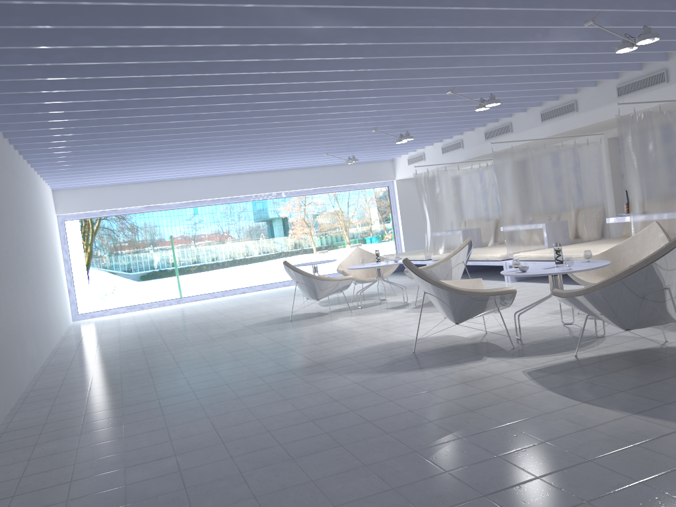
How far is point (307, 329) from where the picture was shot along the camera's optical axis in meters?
6.47

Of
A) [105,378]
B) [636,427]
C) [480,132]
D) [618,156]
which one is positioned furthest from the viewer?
[480,132]

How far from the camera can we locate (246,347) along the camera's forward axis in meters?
5.87

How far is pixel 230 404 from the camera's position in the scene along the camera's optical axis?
3.87m

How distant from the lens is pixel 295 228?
14.2 metres

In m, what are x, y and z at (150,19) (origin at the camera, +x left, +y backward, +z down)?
(1.16, -3.64, -1.45)

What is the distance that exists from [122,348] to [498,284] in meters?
5.02

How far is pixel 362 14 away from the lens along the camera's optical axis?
163 inches

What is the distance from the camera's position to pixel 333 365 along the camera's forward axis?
181 inches

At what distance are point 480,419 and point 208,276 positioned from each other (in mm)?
11134

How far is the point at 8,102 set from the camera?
4.90 m

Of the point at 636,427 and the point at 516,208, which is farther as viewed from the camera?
the point at 516,208

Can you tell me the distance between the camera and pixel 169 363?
557 centimetres

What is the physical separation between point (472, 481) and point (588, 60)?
534cm

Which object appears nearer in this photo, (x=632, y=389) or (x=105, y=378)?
(x=632, y=389)

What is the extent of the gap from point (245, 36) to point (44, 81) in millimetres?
1764

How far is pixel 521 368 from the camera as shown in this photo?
380cm

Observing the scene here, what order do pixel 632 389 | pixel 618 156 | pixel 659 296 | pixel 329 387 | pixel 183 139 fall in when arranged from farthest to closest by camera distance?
pixel 618 156, pixel 183 139, pixel 329 387, pixel 659 296, pixel 632 389

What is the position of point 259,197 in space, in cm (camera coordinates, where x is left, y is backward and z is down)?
(165, -1224, -117)

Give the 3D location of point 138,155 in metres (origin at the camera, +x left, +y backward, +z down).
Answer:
(2.81, -8.25, -1.38)

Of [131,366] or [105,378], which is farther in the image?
[131,366]

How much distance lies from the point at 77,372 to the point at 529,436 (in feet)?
15.1

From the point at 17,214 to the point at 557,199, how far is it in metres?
7.04
